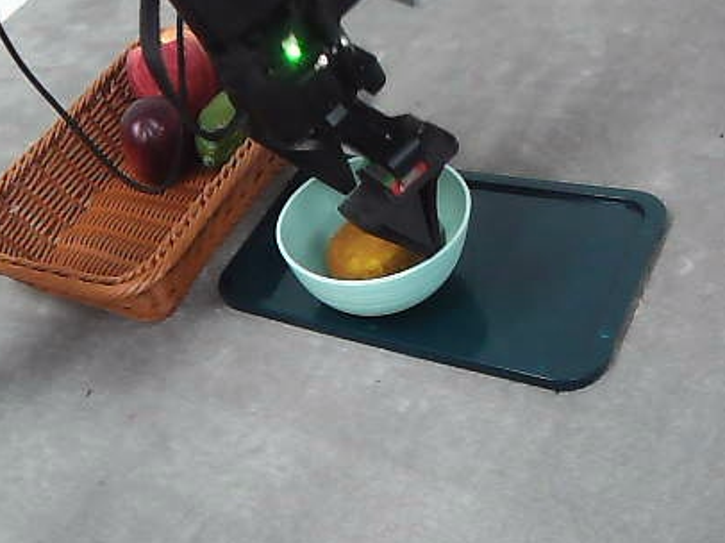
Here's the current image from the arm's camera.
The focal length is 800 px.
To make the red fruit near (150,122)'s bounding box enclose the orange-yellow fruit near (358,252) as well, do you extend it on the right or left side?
right
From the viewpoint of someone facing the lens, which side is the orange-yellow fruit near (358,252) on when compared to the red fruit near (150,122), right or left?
left
